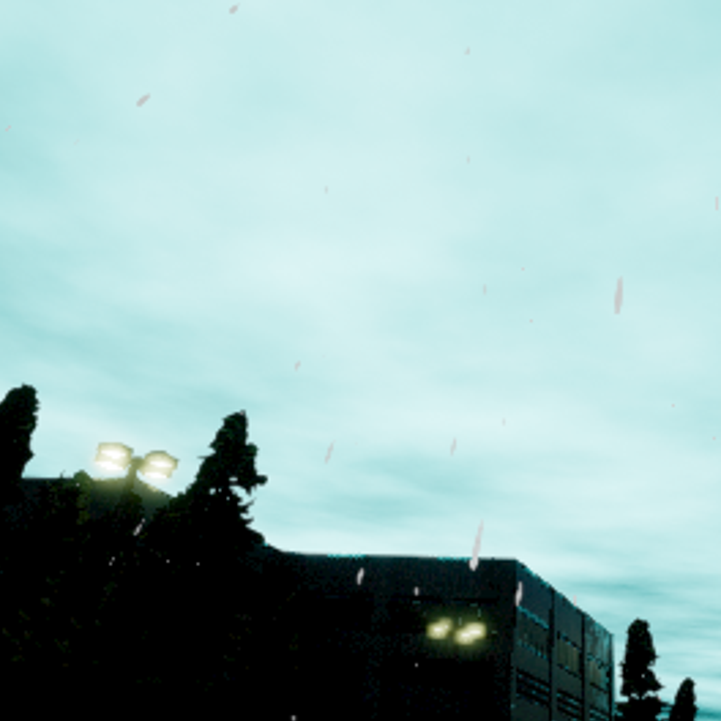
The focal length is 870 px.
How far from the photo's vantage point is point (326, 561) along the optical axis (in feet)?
198

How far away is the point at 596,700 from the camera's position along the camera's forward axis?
68.7 m

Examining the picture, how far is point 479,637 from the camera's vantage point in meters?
54.0

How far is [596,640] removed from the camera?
70.3m

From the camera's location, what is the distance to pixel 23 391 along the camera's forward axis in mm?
39591
